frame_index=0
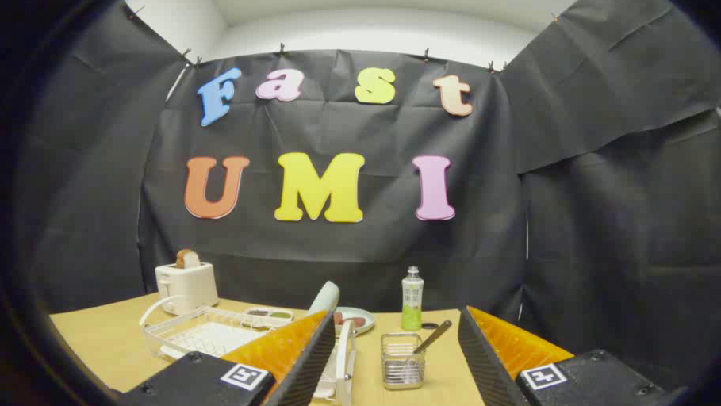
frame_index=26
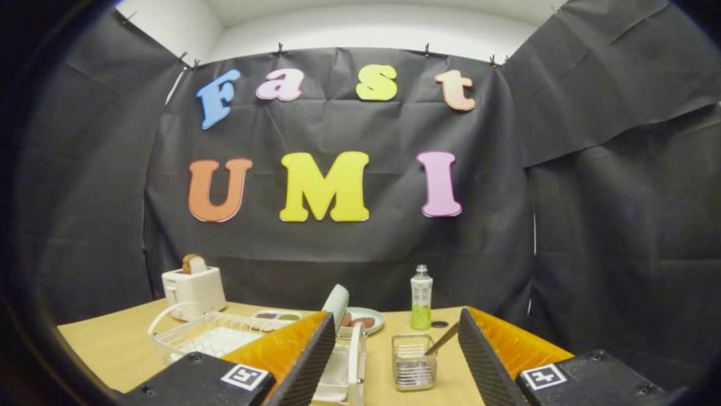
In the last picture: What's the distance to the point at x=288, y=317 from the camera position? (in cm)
Maybe 68.7 cm.
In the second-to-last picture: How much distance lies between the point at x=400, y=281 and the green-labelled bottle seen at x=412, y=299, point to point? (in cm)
Around 29.0 cm.
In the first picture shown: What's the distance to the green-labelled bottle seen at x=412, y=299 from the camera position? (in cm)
Its depth is about 62.6 cm.
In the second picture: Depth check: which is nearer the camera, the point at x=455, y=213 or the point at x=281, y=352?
The point at x=281, y=352 is closer.
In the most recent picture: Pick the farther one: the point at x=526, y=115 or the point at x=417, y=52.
My answer is the point at x=417, y=52.
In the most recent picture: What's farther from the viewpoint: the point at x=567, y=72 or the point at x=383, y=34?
The point at x=383, y=34, it's more distant.
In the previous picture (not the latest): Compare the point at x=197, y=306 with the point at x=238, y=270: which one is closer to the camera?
Pretty sure it's the point at x=197, y=306.
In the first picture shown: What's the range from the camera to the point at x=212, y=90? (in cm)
About 102.8 cm.
